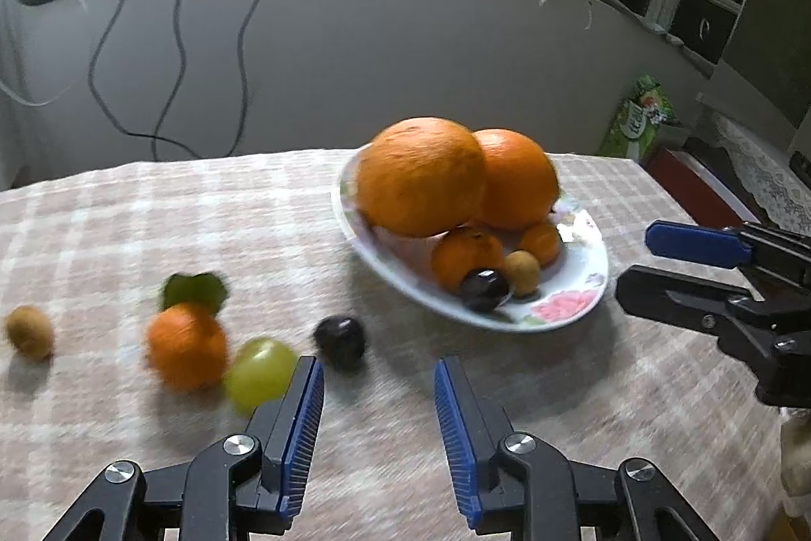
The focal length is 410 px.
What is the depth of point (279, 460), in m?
0.074
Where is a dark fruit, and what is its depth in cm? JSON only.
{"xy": [341, 343], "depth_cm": 17.6}
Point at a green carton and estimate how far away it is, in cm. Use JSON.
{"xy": [645, 115], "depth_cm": 71.8}
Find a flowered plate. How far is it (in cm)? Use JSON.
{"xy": [559, 310], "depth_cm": 19.6}
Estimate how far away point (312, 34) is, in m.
0.489
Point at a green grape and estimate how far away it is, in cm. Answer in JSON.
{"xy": [259, 376], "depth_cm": 14.9}
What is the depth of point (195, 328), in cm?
14.9
